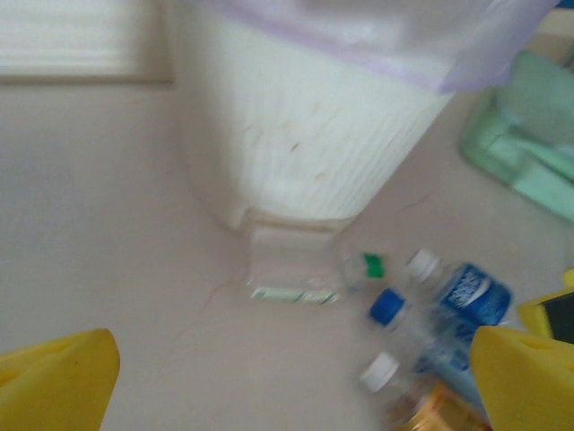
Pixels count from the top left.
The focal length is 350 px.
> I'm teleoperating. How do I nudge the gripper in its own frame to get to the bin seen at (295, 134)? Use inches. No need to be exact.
0 inches to the right, 1 inch up and 6 inches forward in the hand's frame.
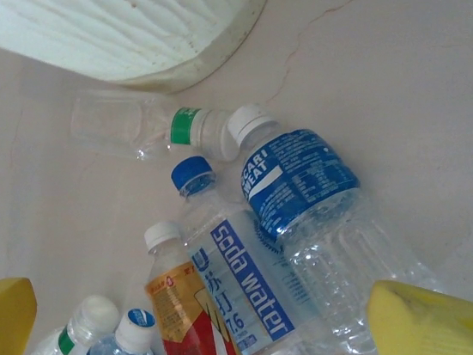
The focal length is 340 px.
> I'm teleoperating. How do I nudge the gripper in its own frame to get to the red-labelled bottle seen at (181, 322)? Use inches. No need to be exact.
0 inches to the left, 5 inches down and 4 inches forward in the hand's frame.
